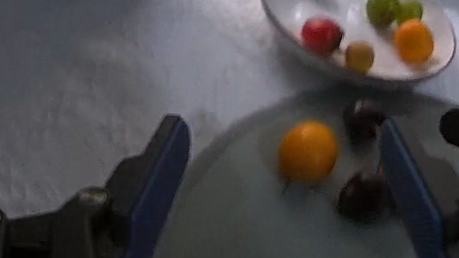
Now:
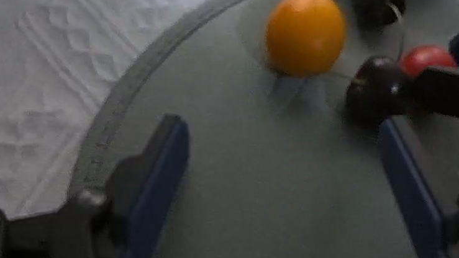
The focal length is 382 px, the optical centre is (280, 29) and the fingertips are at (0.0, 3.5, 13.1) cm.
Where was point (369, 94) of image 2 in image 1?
[358, 194]
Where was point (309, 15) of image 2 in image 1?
[310, 138]
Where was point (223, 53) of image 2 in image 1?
[245, 167]
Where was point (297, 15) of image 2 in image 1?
[301, 138]
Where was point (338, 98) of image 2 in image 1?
[333, 198]
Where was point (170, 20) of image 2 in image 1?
[203, 142]
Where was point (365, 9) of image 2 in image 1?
[356, 128]
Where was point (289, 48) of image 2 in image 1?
[294, 163]
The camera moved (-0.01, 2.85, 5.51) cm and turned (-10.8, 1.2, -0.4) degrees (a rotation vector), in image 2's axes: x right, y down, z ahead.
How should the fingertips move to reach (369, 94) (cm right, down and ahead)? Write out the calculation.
Same point in image 1: (358, 194)
Lens distortion: too large to triangulate
Depth: about 14.0 cm
Right of the camera: about 3.4 cm
Down from the camera: about 2.5 cm
From the fingertips = (right, down, depth) - fingertips = (3.4, 2.5, 14.0) - (0.0, 3.5, 13.1) = (3.4, -1.0, 0.9) cm
Would closing now pinch that exact spot? maybe
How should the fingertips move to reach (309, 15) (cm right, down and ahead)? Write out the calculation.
Same point in image 1: (310, 138)
Lens distortion: too large to triangulate
Depth: about 14.6 cm
Right of the camera = (x - centre x) * depth / focal length = (309 - 280) * 14.6 / 382 = 1.1 cm
Down from the camera = (y - centre y) * depth / focal length = (15 - 29) * 14.6 / 382 = -0.5 cm
From the fingertips = (right, down, depth) - fingertips = (1.1, -0.5, 14.6) - (0.0, 3.5, 13.1) = (1.1, -4.0, 1.5) cm
Would closing now pinch that exact spot? no
